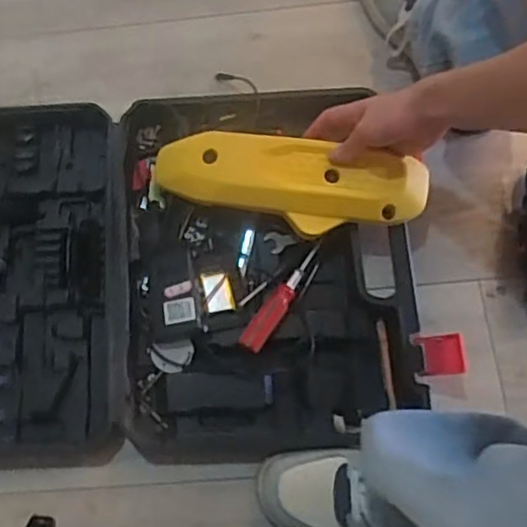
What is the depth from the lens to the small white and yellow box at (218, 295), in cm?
73.5
